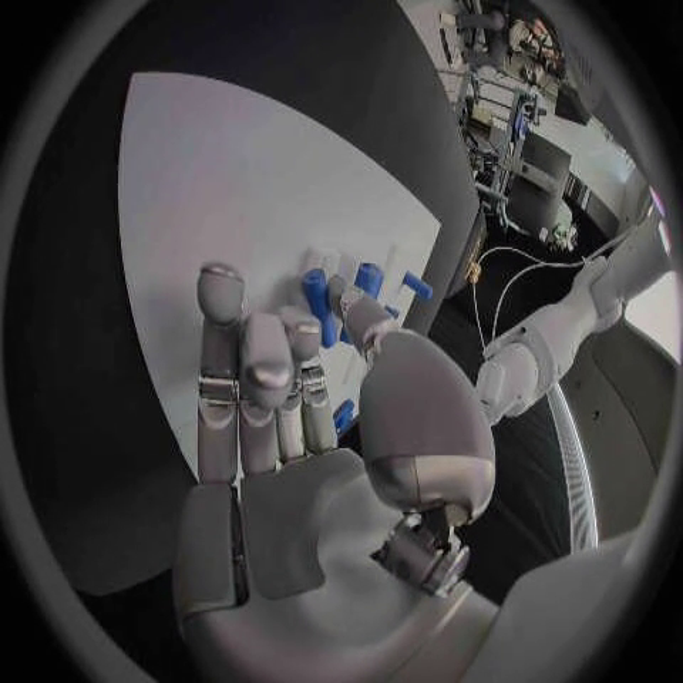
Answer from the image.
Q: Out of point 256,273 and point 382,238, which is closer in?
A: Point 256,273
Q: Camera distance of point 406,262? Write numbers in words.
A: Twenty-three centimetres
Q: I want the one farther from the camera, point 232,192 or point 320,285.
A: Point 320,285
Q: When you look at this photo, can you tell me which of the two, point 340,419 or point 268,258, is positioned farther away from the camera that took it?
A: Point 340,419
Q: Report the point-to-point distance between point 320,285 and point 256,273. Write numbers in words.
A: Four centimetres
